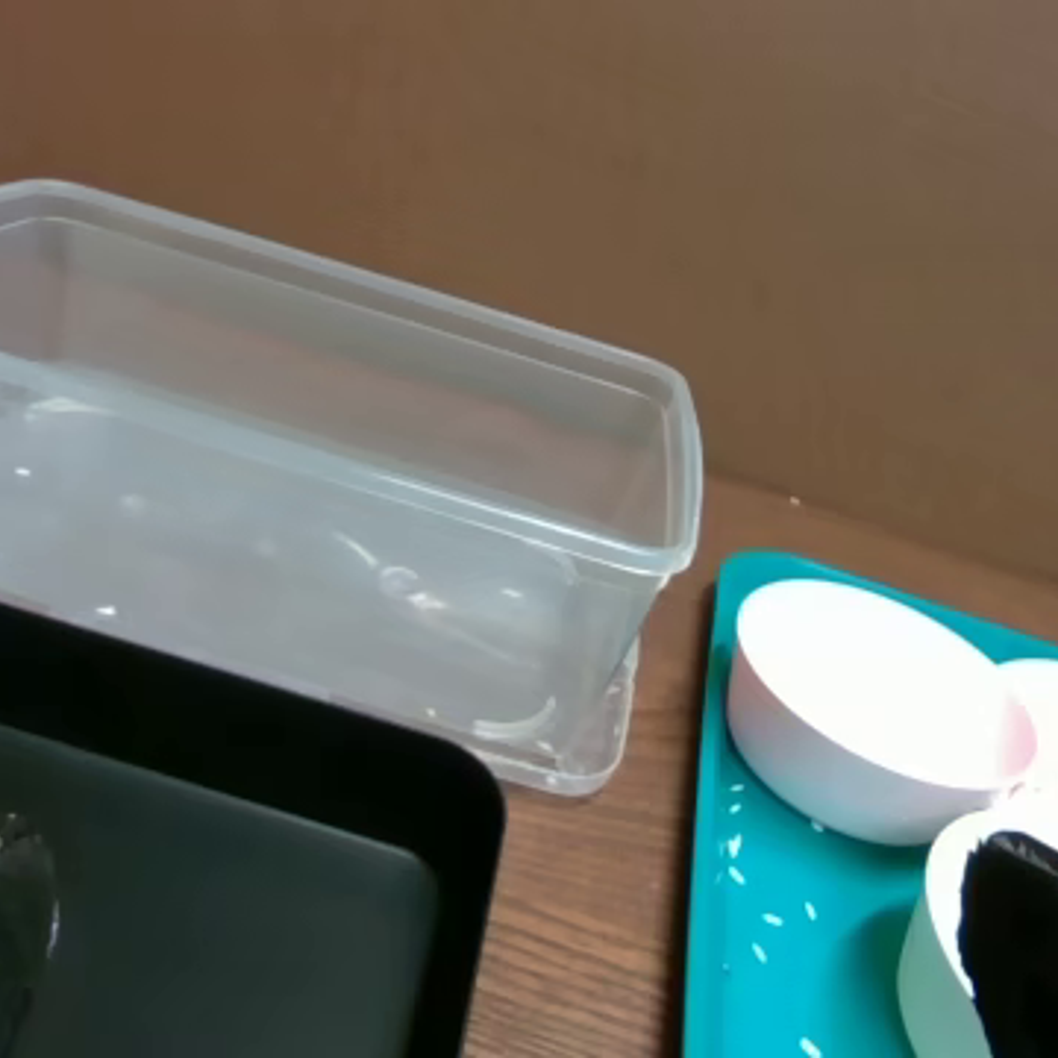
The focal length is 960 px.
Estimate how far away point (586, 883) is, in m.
0.305
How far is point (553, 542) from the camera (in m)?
0.293
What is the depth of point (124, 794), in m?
0.286
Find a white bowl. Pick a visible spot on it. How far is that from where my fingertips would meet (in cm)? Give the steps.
Where the fingertips would meet: at (503, 869), depth ≈ 9.5 cm
White bowl: at (897, 733), depth ≈ 38.5 cm
Forward = object depth − fingertip depth = 38.5 − 9.5 = 29.0 cm
Right of the fingertips ≈ 15.7 cm
Down from the fingertips ≈ 4.8 cm
Distance = √(forward² + right² + down²) = √(29.0² + 15.7² + 4.8²) = 33.3 cm
